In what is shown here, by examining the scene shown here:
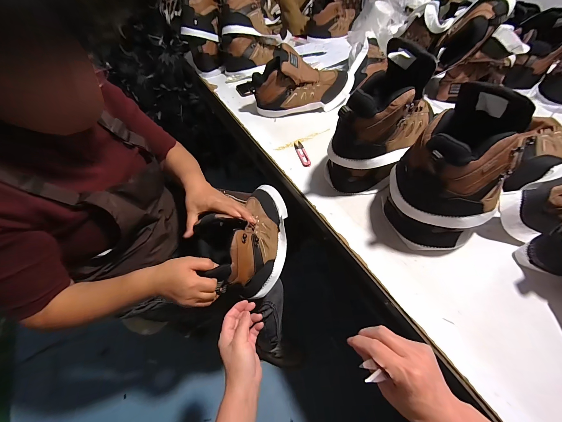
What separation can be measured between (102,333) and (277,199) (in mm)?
1050

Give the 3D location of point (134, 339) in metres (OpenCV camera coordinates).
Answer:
(-0.617, 0.541, 1.037)

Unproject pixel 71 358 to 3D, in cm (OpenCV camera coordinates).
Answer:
(-89.7, 62.7, 105.1)

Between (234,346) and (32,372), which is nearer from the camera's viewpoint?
(234,346)

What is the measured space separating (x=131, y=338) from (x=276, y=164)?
994 mm

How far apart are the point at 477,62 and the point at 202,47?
863 mm

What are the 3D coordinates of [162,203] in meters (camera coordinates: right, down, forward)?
(-0.299, -0.019, 0.619)

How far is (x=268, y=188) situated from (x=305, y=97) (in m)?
0.308

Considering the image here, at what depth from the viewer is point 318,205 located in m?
0.539

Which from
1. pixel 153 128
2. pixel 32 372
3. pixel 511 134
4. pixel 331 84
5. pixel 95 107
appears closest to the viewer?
pixel 511 134

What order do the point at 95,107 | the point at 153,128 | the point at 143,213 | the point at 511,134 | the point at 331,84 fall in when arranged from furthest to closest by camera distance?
the point at 331,84
the point at 153,128
the point at 143,213
the point at 95,107
the point at 511,134

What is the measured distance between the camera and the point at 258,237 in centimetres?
52.6

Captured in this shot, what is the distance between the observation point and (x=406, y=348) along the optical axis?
0.273m

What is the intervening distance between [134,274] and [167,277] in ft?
0.204

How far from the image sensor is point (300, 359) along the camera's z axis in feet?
3.365

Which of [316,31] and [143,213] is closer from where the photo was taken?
[143,213]

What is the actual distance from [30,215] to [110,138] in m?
0.207

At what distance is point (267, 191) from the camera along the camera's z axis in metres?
0.641

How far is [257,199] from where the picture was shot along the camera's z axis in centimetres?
63.1

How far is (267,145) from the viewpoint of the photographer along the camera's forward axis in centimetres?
67.2

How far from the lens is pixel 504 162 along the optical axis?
1.093 ft

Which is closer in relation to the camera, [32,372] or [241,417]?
[241,417]

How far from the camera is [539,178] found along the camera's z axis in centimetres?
43.7
